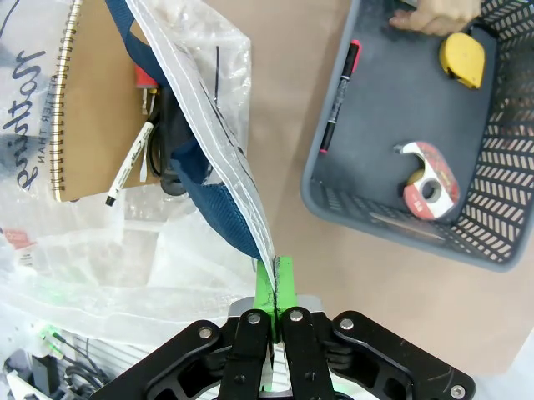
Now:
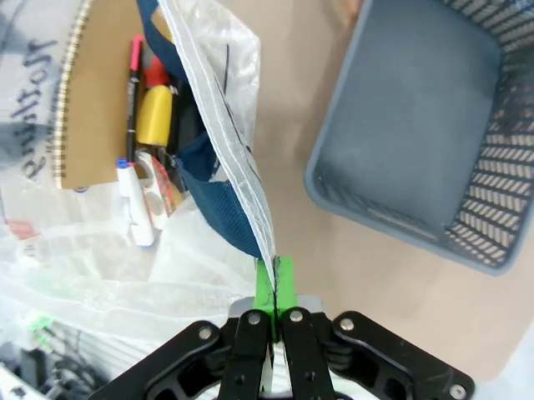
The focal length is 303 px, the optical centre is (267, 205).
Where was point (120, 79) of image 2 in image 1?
[110, 87]
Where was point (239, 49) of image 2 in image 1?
[230, 50]
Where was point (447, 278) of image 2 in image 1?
[454, 275]
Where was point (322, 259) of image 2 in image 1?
[324, 261]
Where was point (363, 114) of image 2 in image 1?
[359, 111]
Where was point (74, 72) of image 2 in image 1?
[63, 83]
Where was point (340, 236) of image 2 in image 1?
[341, 236]
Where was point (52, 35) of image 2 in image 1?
[40, 46]
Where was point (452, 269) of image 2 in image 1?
[458, 266]
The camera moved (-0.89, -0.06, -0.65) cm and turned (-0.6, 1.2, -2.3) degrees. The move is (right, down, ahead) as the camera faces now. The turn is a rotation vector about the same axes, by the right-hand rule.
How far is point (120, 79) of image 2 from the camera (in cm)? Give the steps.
Same point in image 1: (110, 87)
Lens distortion: too large to triangulate
Depth by eye ≈ 24.4 cm
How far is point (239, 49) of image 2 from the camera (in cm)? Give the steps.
Same point in image 1: (230, 50)
Lens distortion: too large to triangulate
Depth by eye ≈ 31.8 cm
